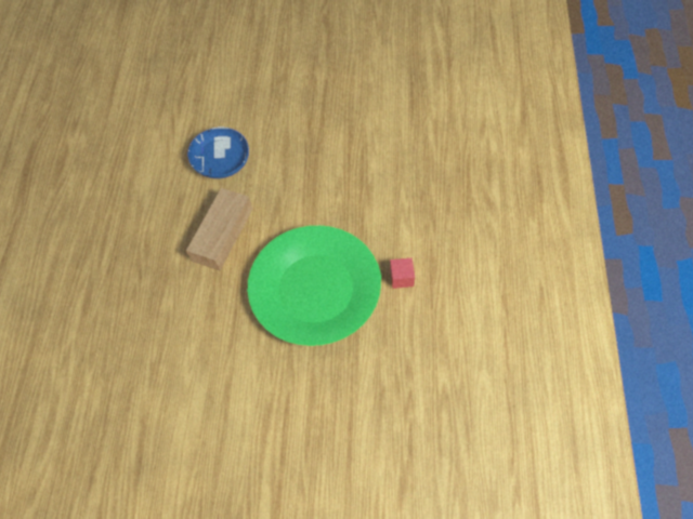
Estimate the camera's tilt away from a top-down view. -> ~27 degrees
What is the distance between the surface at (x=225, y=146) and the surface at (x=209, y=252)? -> ~7.4 inches
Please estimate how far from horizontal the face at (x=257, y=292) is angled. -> ~26 degrees
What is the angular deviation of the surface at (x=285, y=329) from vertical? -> ~64 degrees
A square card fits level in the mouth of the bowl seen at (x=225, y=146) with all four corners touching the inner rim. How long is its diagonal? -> ~3.2 inches
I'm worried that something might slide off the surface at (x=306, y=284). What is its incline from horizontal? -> ~0 degrees
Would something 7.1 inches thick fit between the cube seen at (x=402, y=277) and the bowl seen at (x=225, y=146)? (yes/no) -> Yes
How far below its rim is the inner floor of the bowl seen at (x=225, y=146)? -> ~0.6 inches
